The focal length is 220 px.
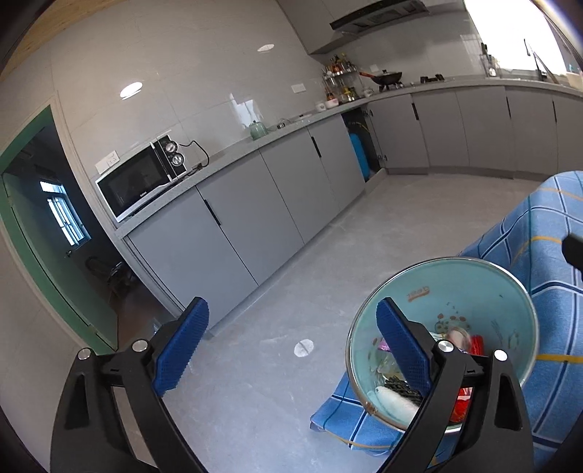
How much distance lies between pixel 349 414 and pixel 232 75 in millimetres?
2100

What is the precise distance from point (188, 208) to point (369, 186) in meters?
1.481

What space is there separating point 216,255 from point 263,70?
1.684 meters

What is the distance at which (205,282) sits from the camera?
1048 mm

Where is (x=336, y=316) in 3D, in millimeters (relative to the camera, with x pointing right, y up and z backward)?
(196, -348, -957)

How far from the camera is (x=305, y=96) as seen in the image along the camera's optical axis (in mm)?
1904

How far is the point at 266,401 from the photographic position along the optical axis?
0.709 metres

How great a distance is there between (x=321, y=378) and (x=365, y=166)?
5.615ft

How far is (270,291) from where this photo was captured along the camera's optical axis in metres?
1.294

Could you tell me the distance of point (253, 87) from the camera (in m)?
1.574

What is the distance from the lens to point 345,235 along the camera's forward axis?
1.459m

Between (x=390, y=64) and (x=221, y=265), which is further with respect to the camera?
(x=390, y=64)

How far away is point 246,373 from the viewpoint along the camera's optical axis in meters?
0.855

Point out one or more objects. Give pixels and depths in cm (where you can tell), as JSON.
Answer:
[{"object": "teal enamel bowl", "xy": [473, 287], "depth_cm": 22.7}, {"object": "blue checked cloth", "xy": [539, 225]}, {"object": "green doorway", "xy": [43, 236]}]

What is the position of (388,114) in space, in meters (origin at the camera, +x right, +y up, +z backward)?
(0.816, 1.060, -1.571)

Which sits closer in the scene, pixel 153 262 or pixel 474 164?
pixel 153 262

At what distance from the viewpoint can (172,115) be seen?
1251mm

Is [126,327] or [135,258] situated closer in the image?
[135,258]
